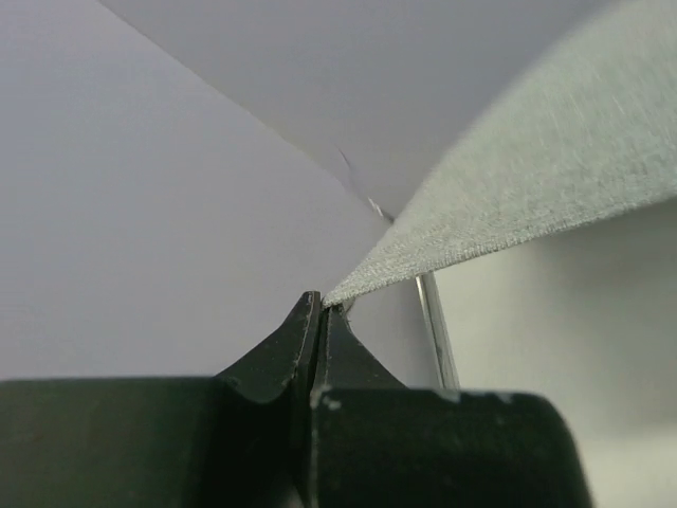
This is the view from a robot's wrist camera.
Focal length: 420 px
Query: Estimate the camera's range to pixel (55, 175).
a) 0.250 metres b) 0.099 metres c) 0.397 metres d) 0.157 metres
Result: a
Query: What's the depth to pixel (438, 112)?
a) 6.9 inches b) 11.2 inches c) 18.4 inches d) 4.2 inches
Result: c
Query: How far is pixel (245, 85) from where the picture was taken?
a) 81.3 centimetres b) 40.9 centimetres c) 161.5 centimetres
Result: b
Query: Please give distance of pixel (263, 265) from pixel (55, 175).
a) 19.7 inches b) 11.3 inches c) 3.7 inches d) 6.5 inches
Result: d
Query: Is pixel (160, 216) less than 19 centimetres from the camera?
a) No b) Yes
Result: a
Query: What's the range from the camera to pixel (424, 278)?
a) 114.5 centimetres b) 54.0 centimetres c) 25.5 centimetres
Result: b
